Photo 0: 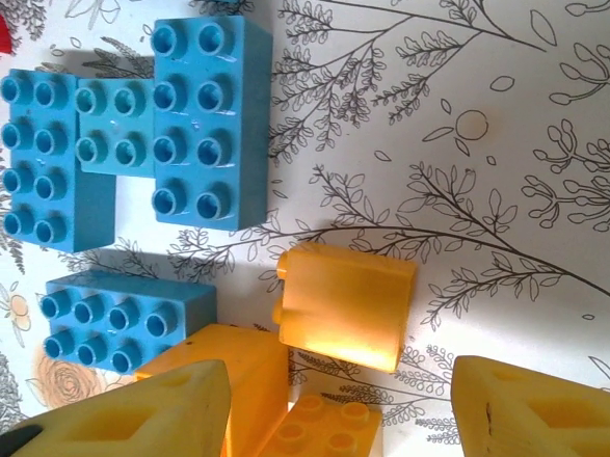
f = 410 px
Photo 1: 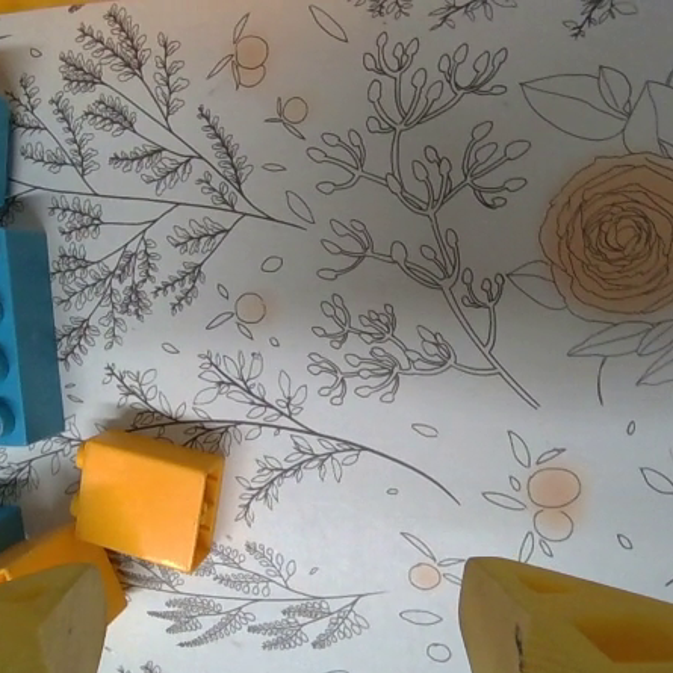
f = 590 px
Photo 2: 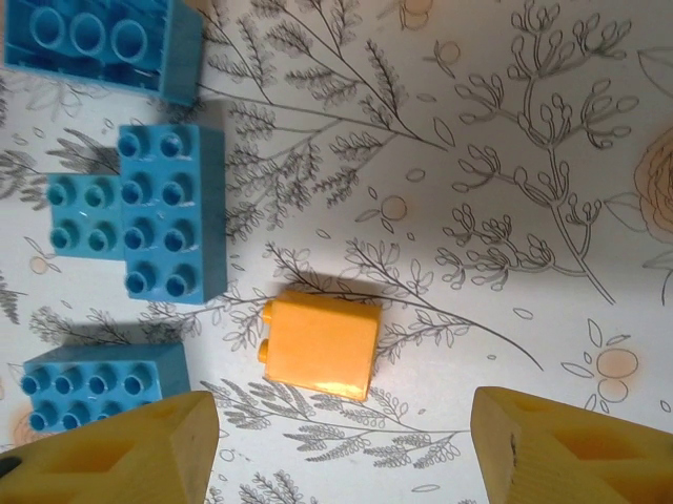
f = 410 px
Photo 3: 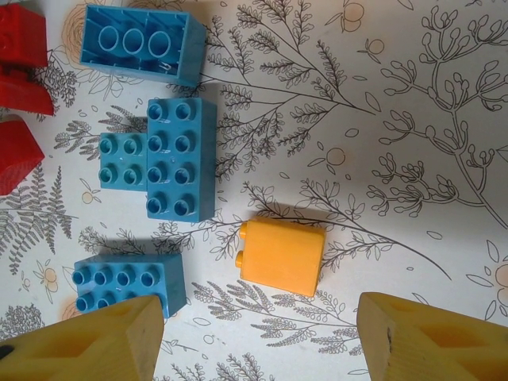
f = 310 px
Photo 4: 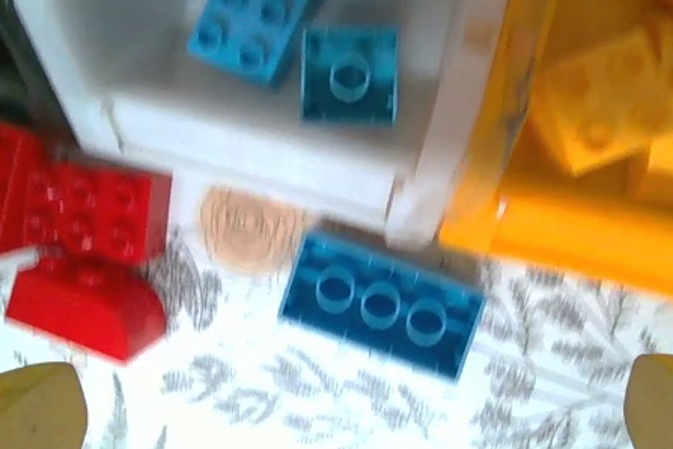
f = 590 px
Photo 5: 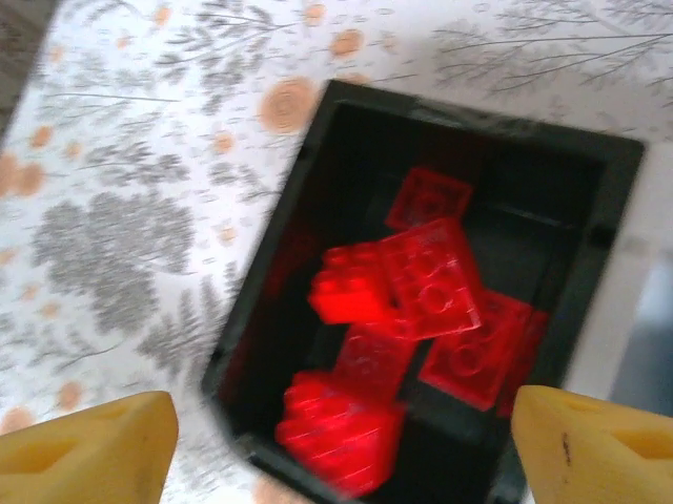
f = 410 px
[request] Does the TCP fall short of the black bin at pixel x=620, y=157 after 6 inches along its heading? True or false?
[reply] false
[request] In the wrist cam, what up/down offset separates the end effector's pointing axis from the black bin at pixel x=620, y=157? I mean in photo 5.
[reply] Just 1.7 inches up.
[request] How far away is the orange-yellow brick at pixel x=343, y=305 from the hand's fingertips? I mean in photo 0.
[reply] Close to 1.2 inches.
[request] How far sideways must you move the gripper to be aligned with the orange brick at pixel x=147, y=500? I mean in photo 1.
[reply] I'd say 1.4 inches to the left.
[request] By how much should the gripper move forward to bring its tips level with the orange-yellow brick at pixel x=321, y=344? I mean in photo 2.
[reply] 1.9 inches along the approach axis.
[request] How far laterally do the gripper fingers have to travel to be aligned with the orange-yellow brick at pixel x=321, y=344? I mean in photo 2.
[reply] Looks like 0.3 inches to the left.
